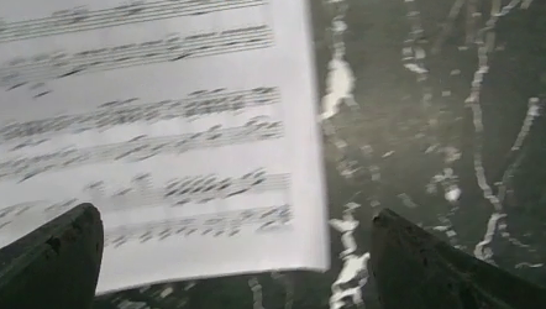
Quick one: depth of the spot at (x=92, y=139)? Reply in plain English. 0.233 metres from the camera.
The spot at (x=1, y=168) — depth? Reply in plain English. Roughly 0.229 metres.
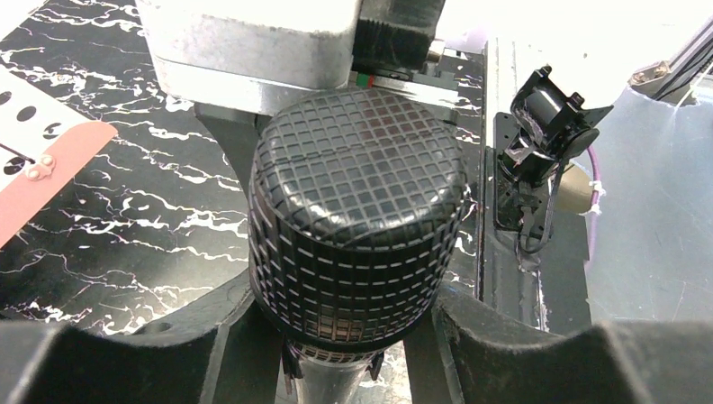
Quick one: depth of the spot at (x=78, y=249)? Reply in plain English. 0.393 metres from the camera.
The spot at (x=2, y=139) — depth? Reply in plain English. Roughly 0.348 metres.
